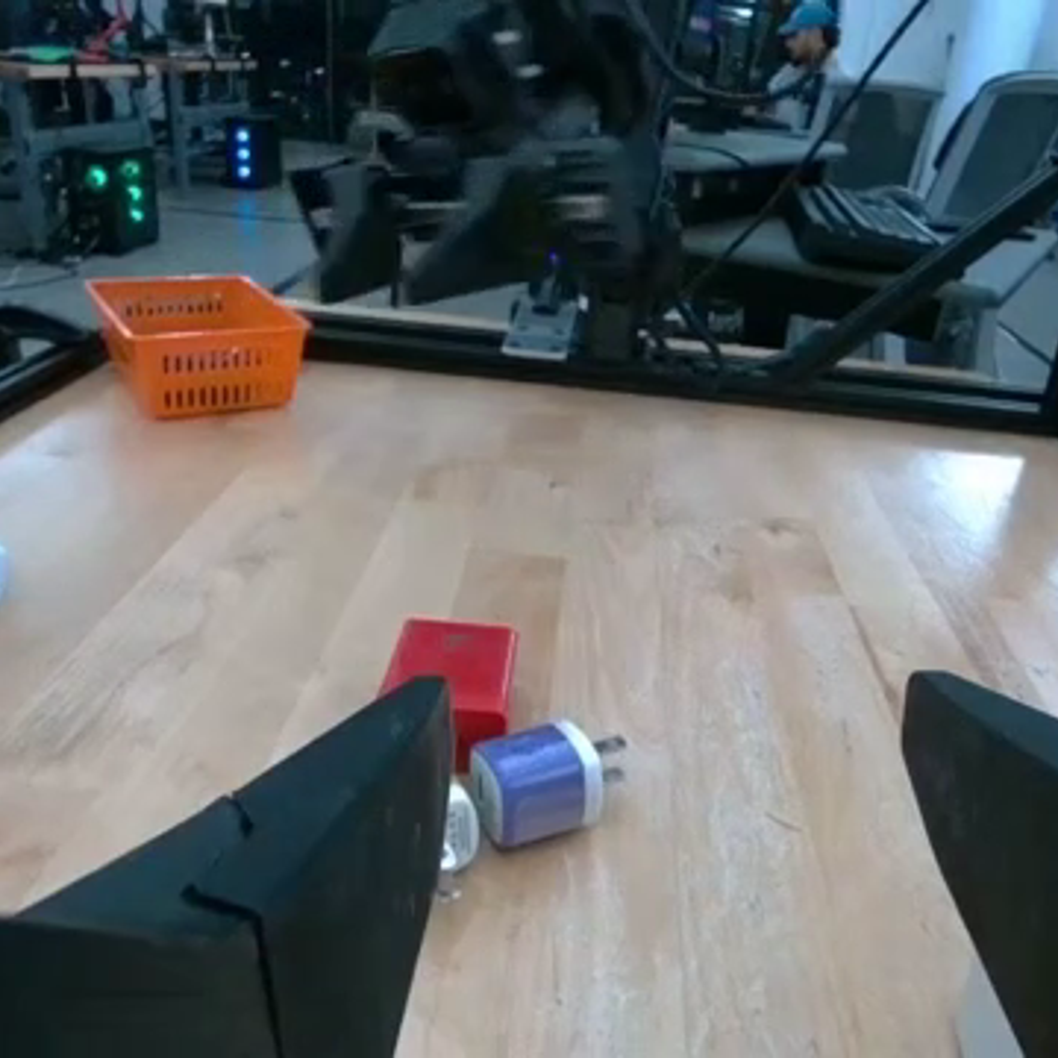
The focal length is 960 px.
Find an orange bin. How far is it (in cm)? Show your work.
Position in the image: (198, 336)
Edges: (107, 348), (304, 348)
Span in the image = 304 - 107 = 197 px
True span ≈ 12.1 cm
Depth = focal length * true span / span in the image = 960 * 12.1 / 197 = 59.0 cm
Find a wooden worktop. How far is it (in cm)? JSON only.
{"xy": [818, 589], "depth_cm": 48.3}
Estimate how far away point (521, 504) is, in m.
0.540
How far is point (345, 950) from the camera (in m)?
0.073
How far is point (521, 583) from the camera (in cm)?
45.9
